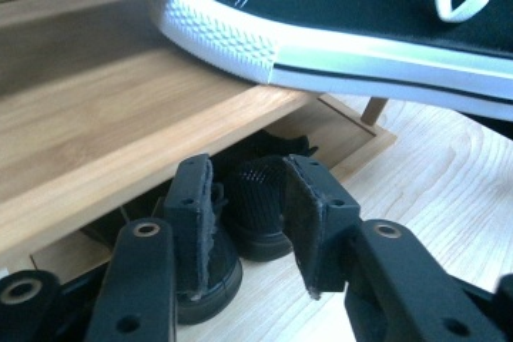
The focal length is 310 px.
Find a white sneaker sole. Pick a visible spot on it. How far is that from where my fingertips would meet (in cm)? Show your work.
Where the fingertips would meet: at (245, 191), depth ≈ 11.4 cm
White sneaker sole: at (272, 53), depth ≈ 15.5 cm
Ahead = object depth - fingertip depth = 15.5 - 11.4 = 4.1 cm
Right of the fingertips ≈ 1.7 cm
Down from the fingertips ≈ -6.7 cm
Total distance = √(ahead² + right² + down²) = √(4.1² + 1.7² + (-6.7)²) = 8.0 cm
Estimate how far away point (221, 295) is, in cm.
23.8
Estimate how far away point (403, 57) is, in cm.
14.8
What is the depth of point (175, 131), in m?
0.141
